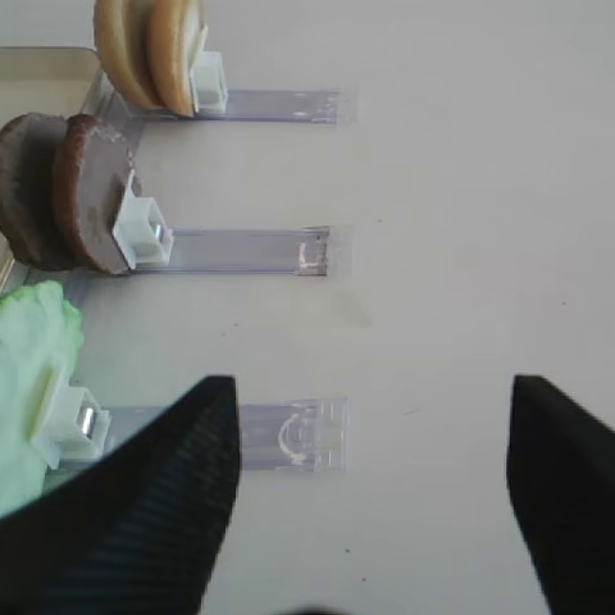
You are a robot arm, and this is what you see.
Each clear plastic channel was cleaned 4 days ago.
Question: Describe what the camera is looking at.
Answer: Toy burger parts stand on edge along the left side of a pale, flat surface, held in clear plastic channels with white pushers behind them. The fingers of a dark gripper reach in from the bottom corners, and much of the right side of the surface is empty.

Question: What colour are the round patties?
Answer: Dark brown.

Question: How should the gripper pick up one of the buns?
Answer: Pinch it gently by its edges.

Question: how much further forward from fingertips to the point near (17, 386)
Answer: Roughly 10.6 cm.

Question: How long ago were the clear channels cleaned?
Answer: They were cleaned 4 days ago.

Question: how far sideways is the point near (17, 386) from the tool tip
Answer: Just about 13.5 cm to the left.

